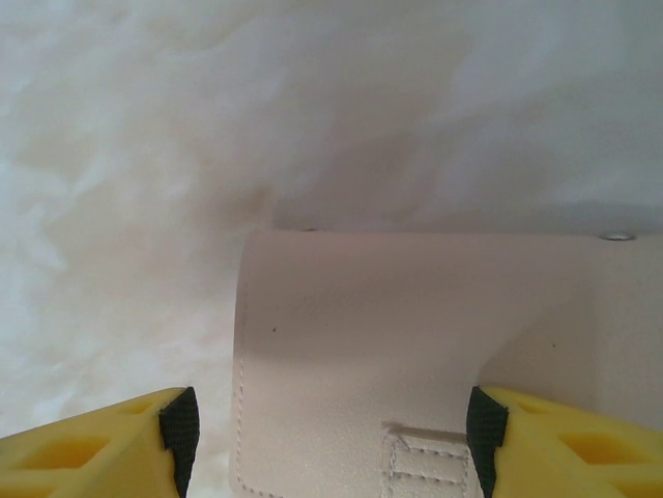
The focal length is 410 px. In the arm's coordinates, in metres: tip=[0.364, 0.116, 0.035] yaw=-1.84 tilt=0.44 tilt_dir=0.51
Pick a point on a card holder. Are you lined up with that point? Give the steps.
Card holder: at (414, 332)
Spot straight below the gripper: (344, 391)
Gap right in the image ~ 0.016 m
Gap up in the image ~ 0.016 m
Image right, in the arm's axes = (cos(yaw), sin(yaw)) = (cos(-1.84), sin(-1.84)) = (-0.266, -0.964)
Image up, in the arm's axes = (-sin(yaw), cos(yaw)) = (0.964, -0.266)
Move = gap right * image right + gap up * image up = 0.016 * (-0.266, -0.964) + 0.016 * (0.964, -0.266) = (0.011, -0.020) m
Target = tip + move = (0.364, 0.116) + (0.011, -0.020) = (0.375, 0.096) m
Distance to move = sqrt(0.011**2 + (-0.020)**2) = 0.023 m
Lined up (within 0.02 m)? 0.023 >= 0.02, so no
